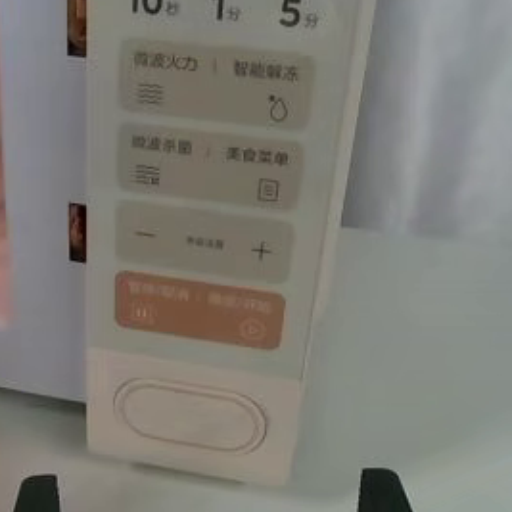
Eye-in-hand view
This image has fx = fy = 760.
### How far away does the button sit from the point where this was shot?
The button has a depth from the camera of 281 millimeters.

### Please, the length of the button?
The longest visible dimension of the button is 57 millimeters.

